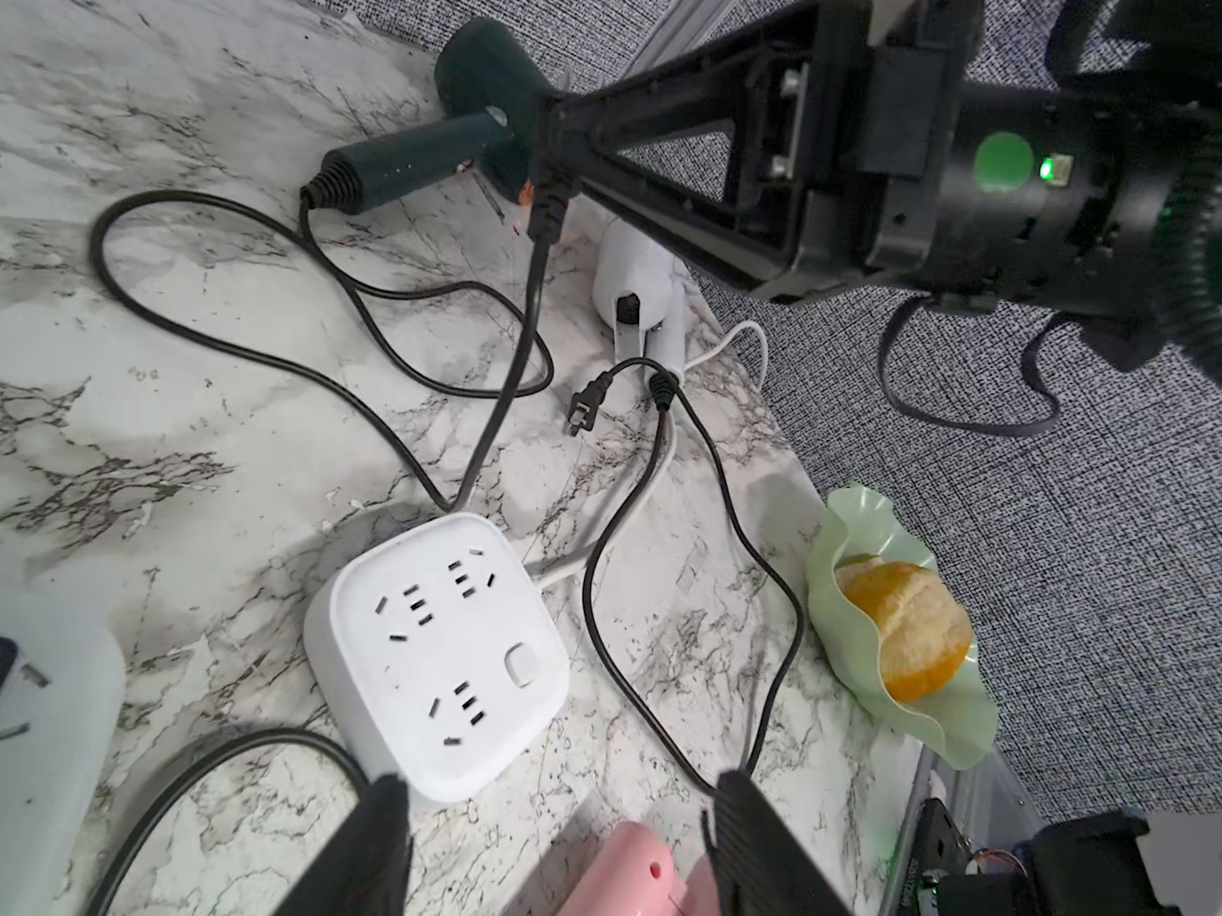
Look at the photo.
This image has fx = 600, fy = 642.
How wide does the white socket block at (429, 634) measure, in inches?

3.8

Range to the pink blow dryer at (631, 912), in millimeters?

235

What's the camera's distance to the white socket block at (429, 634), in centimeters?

23.4

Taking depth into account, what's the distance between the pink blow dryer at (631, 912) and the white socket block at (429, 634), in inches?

5.1

